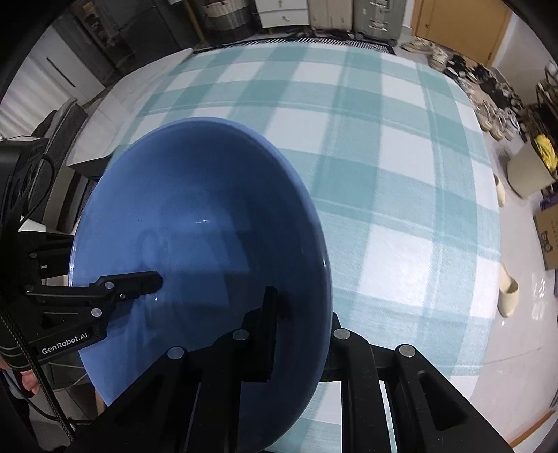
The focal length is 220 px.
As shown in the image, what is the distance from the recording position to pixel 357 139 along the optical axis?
0.24 m

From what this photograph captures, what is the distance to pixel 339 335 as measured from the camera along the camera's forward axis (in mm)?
79

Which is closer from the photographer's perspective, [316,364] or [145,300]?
[316,364]

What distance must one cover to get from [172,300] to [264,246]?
0.305ft

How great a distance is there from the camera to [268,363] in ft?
0.22

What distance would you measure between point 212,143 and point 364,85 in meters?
0.30

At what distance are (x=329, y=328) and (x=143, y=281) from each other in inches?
5.54

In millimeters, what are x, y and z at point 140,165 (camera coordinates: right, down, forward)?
(-105, -54, 118)

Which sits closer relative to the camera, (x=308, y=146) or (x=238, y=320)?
(x=238, y=320)

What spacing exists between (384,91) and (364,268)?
288mm

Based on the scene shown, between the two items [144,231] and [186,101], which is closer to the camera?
[144,231]

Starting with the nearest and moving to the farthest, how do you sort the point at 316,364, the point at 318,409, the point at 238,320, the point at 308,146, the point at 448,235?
the point at 316,364, the point at 238,320, the point at 318,409, the point at 448,235, the point at 308,146

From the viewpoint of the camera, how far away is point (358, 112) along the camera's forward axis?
0.831 ft

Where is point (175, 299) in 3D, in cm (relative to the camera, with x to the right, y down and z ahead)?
(-9.3, 4.7, 15.5)

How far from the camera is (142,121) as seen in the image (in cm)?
32.2

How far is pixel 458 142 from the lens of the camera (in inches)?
8.86

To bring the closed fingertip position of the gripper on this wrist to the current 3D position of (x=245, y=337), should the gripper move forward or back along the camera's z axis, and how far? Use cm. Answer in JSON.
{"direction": "back", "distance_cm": 5.2}

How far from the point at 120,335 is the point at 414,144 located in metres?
0.39

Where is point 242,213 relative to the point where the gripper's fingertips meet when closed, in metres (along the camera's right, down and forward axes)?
(-0.033, -0.056, 0.016)

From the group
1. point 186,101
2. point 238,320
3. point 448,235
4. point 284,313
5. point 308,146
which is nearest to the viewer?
point 284,313

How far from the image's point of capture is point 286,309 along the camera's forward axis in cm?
11.1

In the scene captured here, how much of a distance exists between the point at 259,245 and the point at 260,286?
0.03m

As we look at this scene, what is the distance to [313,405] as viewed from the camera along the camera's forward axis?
182mm

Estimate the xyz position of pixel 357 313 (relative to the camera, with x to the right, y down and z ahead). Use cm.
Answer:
(6.9, 7.1, 19.9)

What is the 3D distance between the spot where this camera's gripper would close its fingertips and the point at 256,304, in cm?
2.8

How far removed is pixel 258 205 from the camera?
0.436 ft

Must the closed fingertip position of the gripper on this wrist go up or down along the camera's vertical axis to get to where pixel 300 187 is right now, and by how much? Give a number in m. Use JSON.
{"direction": "up", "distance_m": 0.058}
